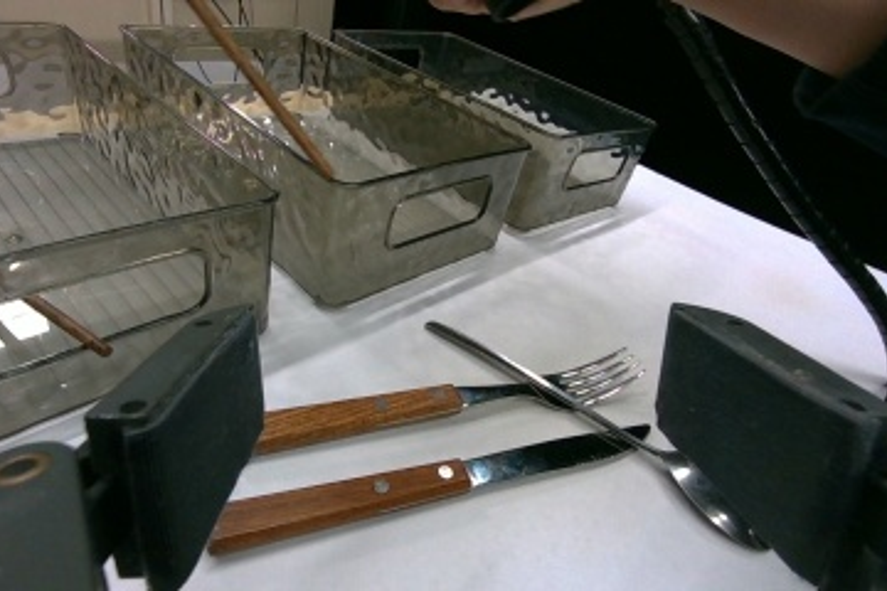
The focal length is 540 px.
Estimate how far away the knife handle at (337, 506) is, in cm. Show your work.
Real span ~ 1.4 cm
Edges: (333, 484), (341, 522)
Span in the image = sqrt((341 - 333)**2 + (522 - 484)**2) = 39 px
Depth = focal length * real span / span in the image = 540 * 1.4 / 39 = 19.4 cm
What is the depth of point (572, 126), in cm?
50.1
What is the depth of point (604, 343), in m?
0.32
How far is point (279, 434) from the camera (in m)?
0.21
